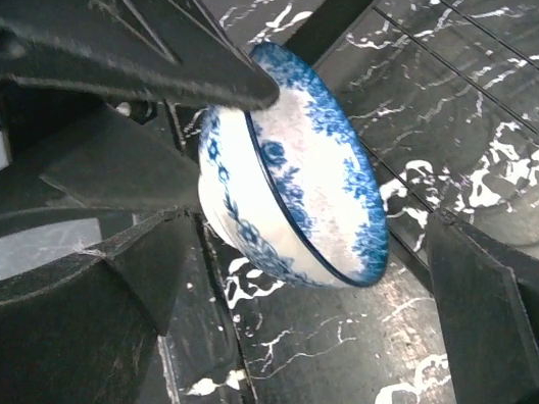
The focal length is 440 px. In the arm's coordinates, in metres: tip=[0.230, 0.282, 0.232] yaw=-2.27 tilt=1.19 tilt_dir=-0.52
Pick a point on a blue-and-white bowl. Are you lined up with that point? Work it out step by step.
Blue-and-white bowl: pixel (287, 166)
Spot straight below the gripper: (369, 237)
Offset right in the image: about -0.033 m
Offset up in the image: about 0.033 m
Image right, in the arm's axes = (cos(yaw), sin(yaw)) = (cos(-2.27), sin(-2.27)) = (-0.644, -0.765)
Image up, in the arm's axes = (-sin(yaw), cos(yaw)) = (0.765, -0.644)
Move = offset right * image right + offset up * image up = -0.033 * (-0.644, -0.765) + 0.033 * (0.765, -0.644) = (0.046, 0.004) m
New position = tip + move = (0.230, 0.282) + (0.046, 0.004) = (0.276, 0.286) m
Length of the move = sqrt(0.046^2 + 0.004^2) = 0.046 m
Lined up (within 0.02 m)? 0.046 >= 0.02, so no
